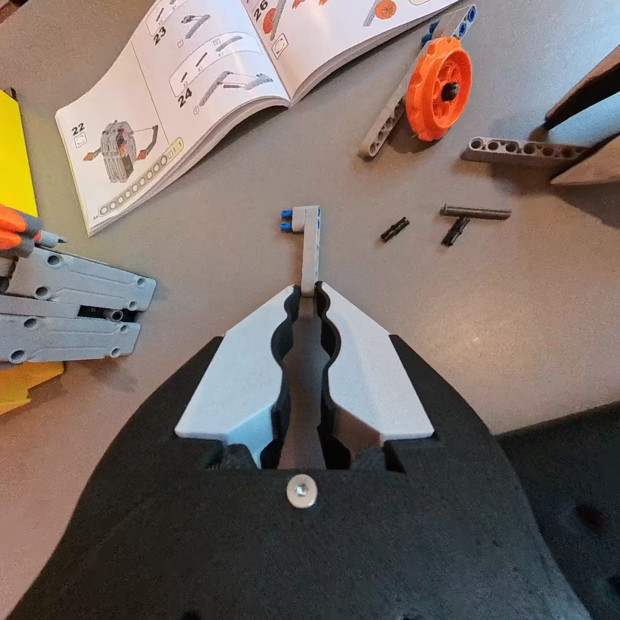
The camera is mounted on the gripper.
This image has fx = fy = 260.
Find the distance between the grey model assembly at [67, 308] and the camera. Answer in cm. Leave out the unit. 13.7
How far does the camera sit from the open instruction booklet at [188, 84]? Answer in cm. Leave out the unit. 17.6
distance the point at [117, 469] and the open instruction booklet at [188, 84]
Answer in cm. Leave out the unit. 22.6
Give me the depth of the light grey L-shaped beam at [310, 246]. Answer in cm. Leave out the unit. 15.1
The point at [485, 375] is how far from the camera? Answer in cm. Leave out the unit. 12.9
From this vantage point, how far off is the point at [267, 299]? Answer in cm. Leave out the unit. 16.3
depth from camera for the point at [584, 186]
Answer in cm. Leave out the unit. 12.8
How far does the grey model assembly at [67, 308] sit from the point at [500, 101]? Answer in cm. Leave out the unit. 25.8
